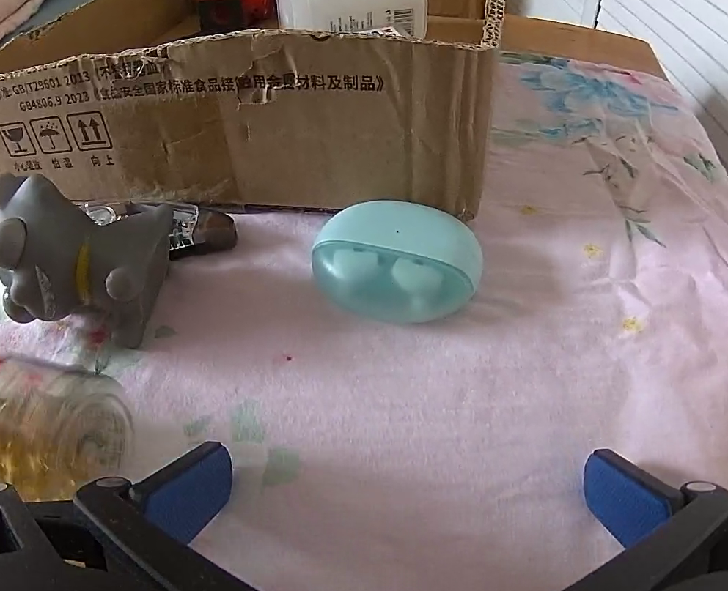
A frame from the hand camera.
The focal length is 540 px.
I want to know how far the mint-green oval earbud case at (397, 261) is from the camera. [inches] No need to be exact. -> 7 inches
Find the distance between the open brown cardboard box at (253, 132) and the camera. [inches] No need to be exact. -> 8 inches
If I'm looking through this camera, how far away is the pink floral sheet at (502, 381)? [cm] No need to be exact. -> 17 centimeters
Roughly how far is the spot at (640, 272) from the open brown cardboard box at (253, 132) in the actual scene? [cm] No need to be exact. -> 16 centimeters
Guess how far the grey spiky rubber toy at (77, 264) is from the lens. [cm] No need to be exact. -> 17 centimeters
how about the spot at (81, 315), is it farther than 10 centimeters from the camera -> Yep
